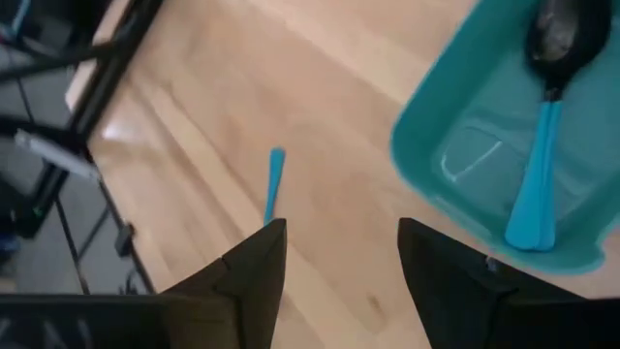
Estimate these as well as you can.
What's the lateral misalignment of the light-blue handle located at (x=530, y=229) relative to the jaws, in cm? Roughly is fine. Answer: Just about 13cm to the right.
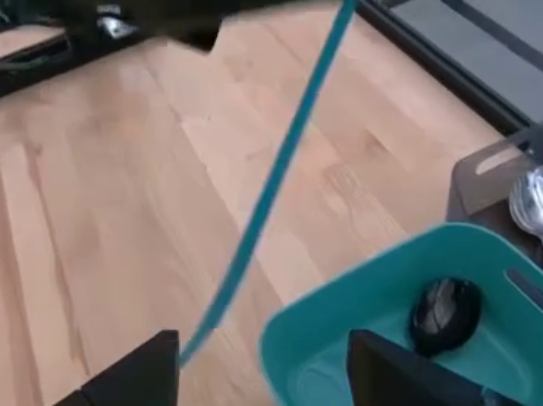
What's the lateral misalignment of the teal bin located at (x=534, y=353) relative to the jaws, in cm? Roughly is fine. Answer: Just about 23cm to the right.
